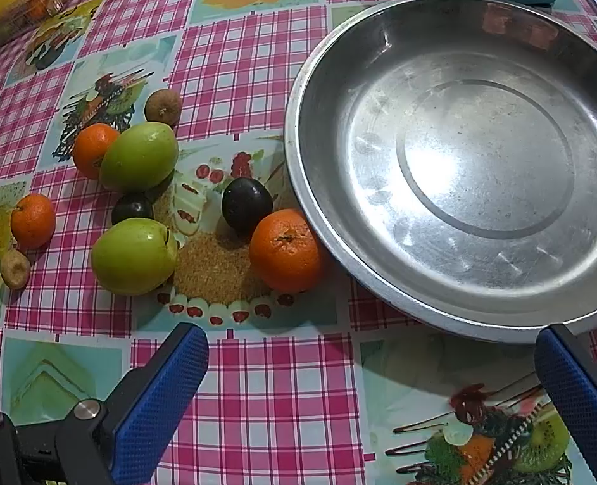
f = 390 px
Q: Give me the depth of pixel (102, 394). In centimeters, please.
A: 19.3 cm.
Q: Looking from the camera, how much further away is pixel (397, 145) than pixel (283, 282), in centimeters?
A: 4.1 cm.
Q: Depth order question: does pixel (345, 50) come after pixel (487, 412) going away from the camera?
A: Yes.
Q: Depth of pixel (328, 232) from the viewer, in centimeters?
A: 17.1 cm.
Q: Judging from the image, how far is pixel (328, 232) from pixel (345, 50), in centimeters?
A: 12.5 cm.
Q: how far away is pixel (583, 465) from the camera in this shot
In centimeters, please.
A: 12.9 cm.
